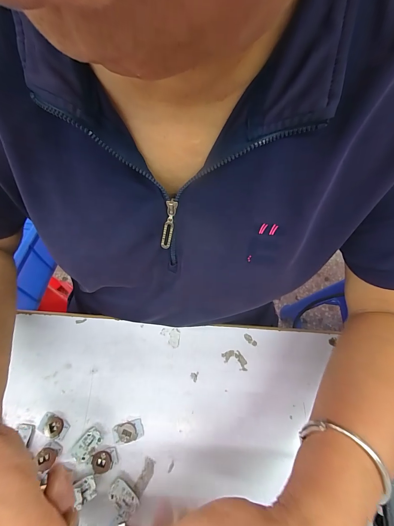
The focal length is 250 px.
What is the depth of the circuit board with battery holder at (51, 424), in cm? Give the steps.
Edges: (41, 419), (66, 433)
True span: about 3.0 cm
Span in the image = sqrt((66 - 41)^2 + (433 - 419)^2) = 29 px
Depth = focal length * true span / span in the image = 250 * 3.0 / 29 = 25.9 cm
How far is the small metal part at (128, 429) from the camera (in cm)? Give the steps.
Edges: (114, 435), (143, 428)
True span: about 3.1 cm
Span in the image = sqrt((143 - 114)^2 + (435 - 428)^2) = 30 px
Depth = focal length * true span / span in the image = 250 * 3.1 / 30 = 25.8 cm
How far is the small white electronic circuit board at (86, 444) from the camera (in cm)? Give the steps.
Edges: (99, 429), (75, 460)
True span: about 4.0 cm
Span in the image = sqrt((99 - 75)^2 + (460 - 429)^2) = 39 px
Depth = focal length * true span / span in the image = 250 * 4.0 / 39 = 25.6 cm
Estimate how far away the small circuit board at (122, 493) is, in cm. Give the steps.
Edges: (111, 483), (134, 509)
True span: about 3.3 cm
Span in the image = sqrt((134 - 111)^2 + (509 - 483)^2) = 35 px
Depth = focal length * true span / span in the image = 250 * 3.3 / 35 = 23.6 cm
